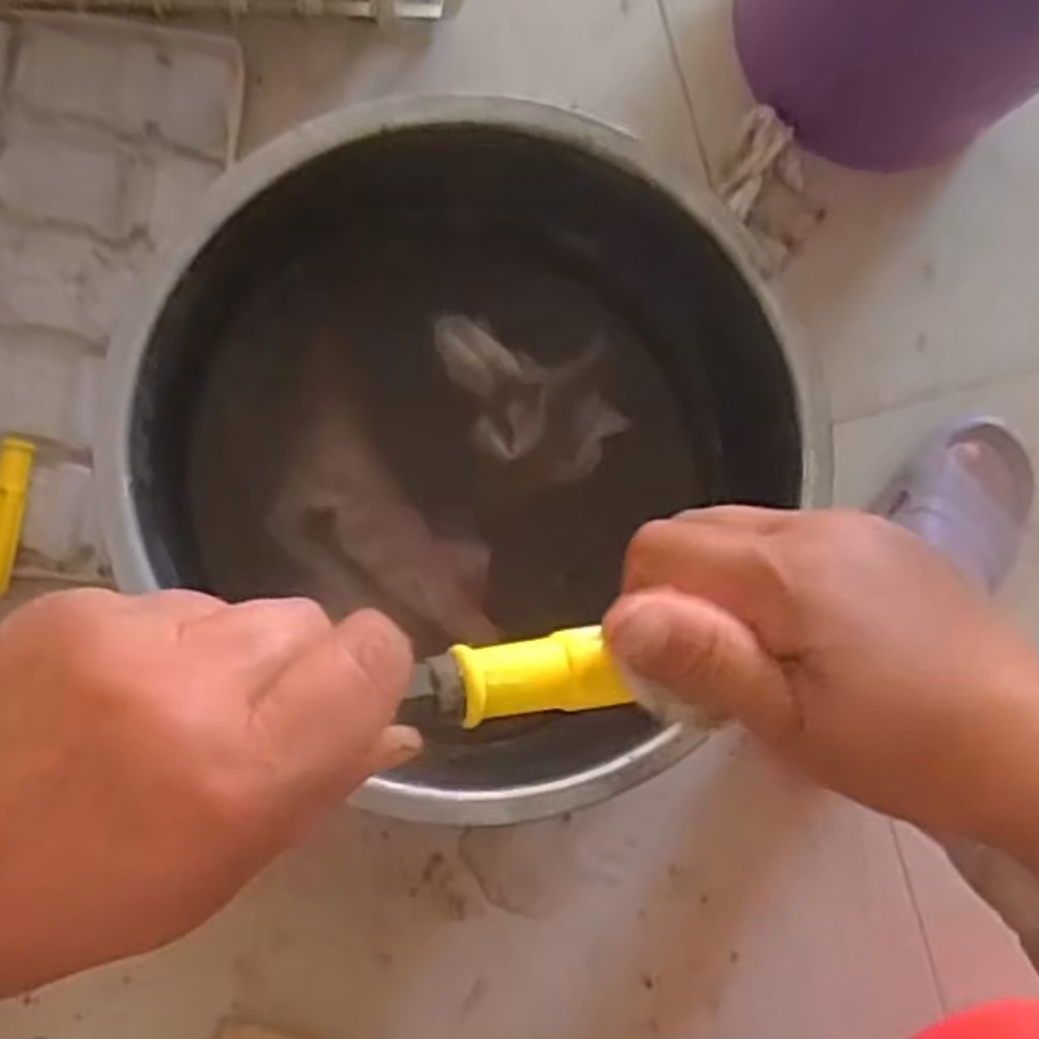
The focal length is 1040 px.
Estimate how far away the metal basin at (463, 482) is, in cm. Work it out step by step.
Opposite edges: (97, 459), (830, 459)
True span ~ 43.6 cm
Span in the image = 830 - 97 = 733 px
Depth = focal length * true span / span in the image = 1040 * 43.6 / 733 = 61.9 cm
